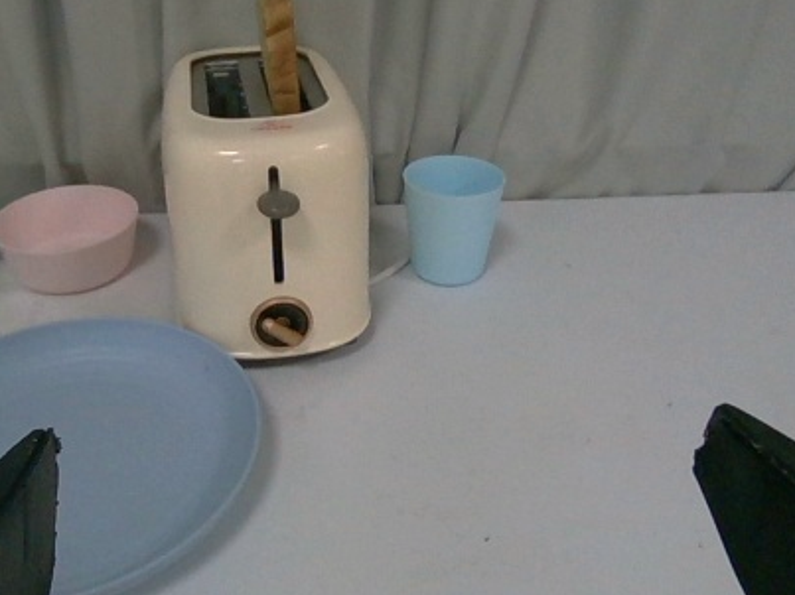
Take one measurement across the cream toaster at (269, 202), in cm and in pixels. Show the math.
Physical size ~ 12.5 cm
Edges: (169, 204), (368, 202)
Size in the image = sqrt((368 - 169)**2 + (204 - 202)**2) = 199 px
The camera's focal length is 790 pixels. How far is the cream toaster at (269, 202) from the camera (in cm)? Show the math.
Distance from the camera = focal length * physical size / size in the image = 790 * 12.5 / 199 = 49.6 cm
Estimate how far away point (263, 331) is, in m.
0.505
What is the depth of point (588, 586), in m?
0.383
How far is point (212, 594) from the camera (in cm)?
38.3
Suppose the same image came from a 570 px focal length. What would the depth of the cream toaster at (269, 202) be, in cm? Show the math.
Distance from the camera = focal length * physical size / size in the image = 570 * 12.5 / 199 = 35.8 cm
